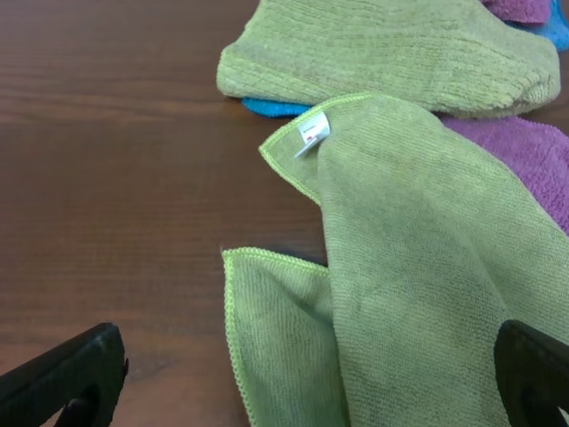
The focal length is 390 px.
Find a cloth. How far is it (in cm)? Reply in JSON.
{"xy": [427, 51], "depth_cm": 25.7}
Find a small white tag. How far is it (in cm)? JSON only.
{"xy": [315, 128], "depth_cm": 25.5}
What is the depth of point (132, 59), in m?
0.338
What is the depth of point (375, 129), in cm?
23.6
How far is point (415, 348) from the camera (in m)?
0.171
